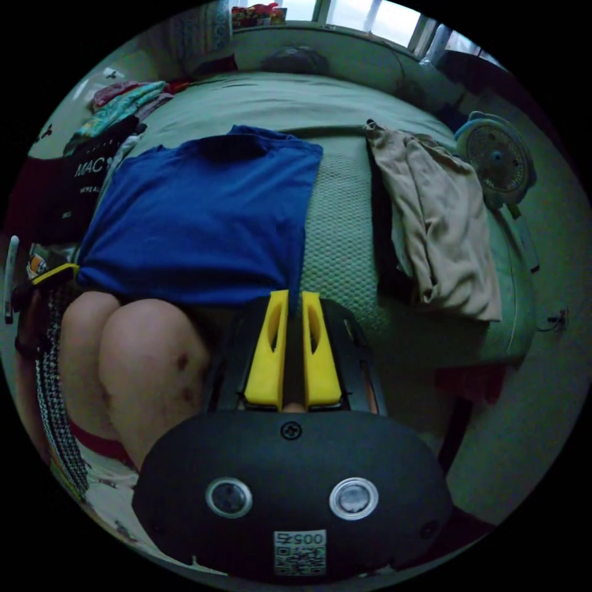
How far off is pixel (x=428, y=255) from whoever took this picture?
The range from the camera to pixel (x=428, y=255) is 14.9 cm.
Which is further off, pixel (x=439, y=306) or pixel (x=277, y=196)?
Of pixel (x=439, y=306) and pixel (x=277, y=196), the more distant from the viewpoint is pixel (x=277, y=196).
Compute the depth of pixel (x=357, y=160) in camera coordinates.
The camera sees pixel (x=357, y=160) at a depth of 23.3 cm.
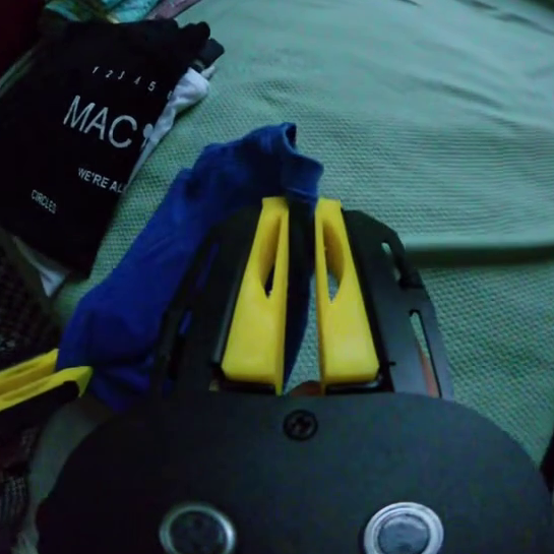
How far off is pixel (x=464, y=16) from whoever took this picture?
The range from the camera to pixel (x=464, y=16) is 37.8 cm.
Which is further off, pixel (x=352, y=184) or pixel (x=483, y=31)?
Of pixel (x=352, y=184) and pixel (x=483, y=31), the more distant from the viewpoint is pixel (x=483, y=31).
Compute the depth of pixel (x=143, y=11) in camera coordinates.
The camera sees pixel (x=143, y=11) at a depth of 39.7 cm.
